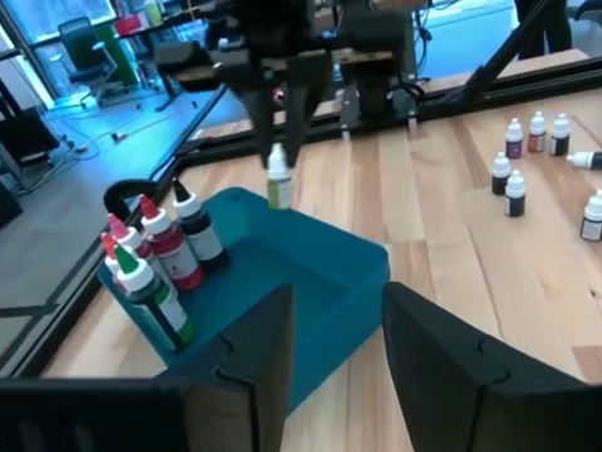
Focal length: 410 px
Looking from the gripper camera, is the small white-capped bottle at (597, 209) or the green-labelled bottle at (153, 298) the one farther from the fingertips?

small white-capped bottle

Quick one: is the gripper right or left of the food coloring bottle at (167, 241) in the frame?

right

